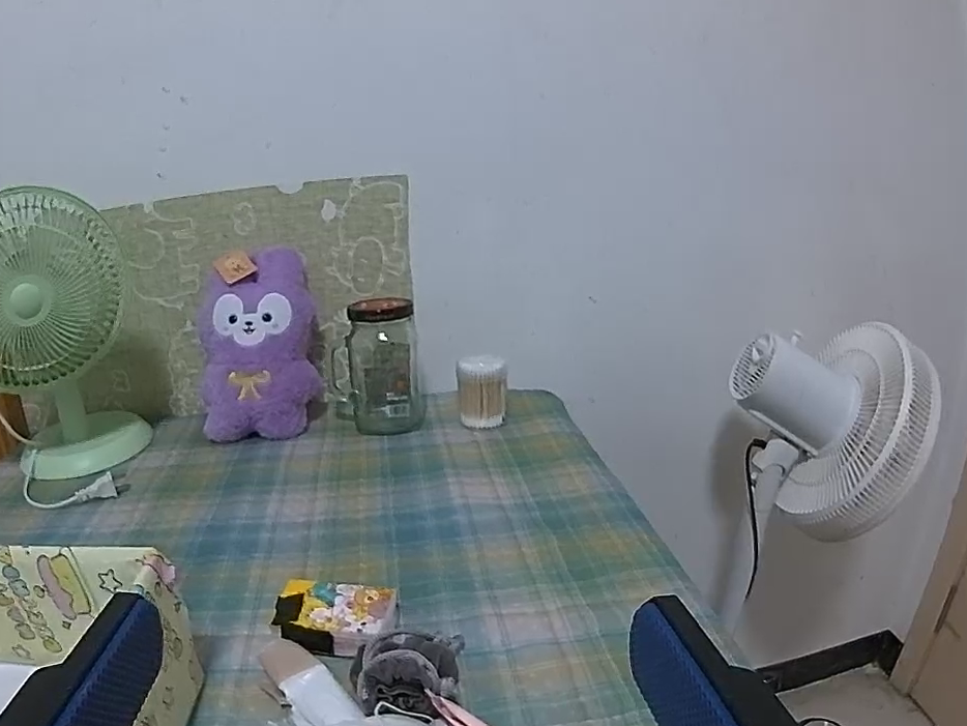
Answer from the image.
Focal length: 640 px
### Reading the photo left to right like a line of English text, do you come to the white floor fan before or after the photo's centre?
after

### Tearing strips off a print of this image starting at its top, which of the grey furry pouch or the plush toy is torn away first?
the plush toy

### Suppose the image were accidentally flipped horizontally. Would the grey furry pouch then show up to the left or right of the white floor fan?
right

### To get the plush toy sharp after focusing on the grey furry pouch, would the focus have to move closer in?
no

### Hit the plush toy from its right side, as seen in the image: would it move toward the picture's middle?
no

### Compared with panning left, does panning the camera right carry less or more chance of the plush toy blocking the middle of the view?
less

